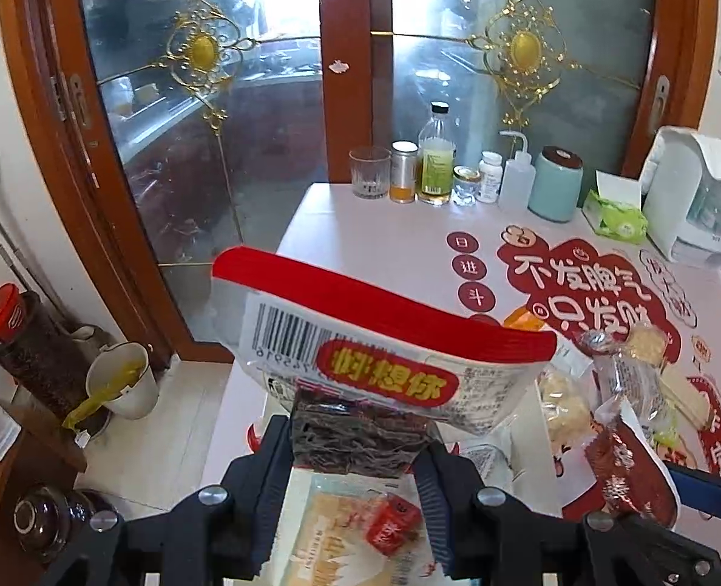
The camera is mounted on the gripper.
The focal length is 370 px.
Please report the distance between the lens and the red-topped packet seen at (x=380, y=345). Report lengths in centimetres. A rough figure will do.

The depth is 8 centimetres.

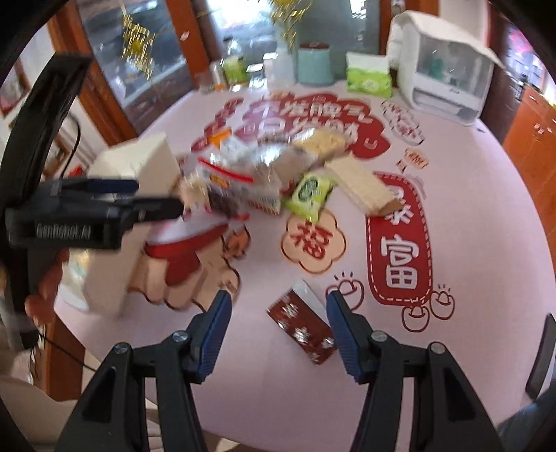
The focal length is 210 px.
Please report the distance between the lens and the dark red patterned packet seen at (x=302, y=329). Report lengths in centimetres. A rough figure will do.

The depth is 20 centimetres.

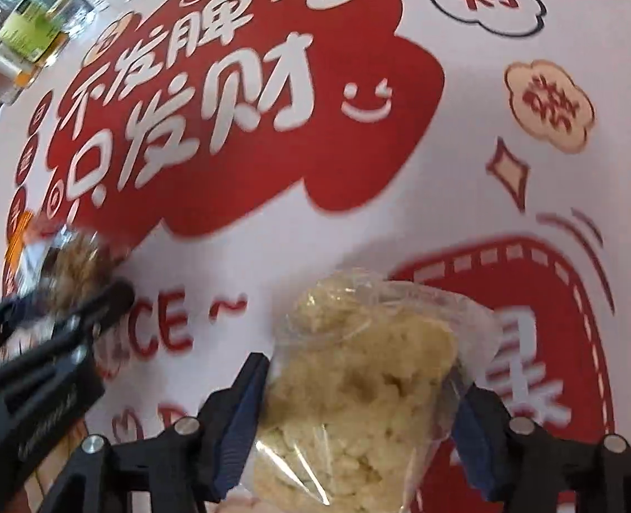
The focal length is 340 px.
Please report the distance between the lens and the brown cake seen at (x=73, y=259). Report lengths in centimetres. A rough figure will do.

The depth is 15 centimetres.

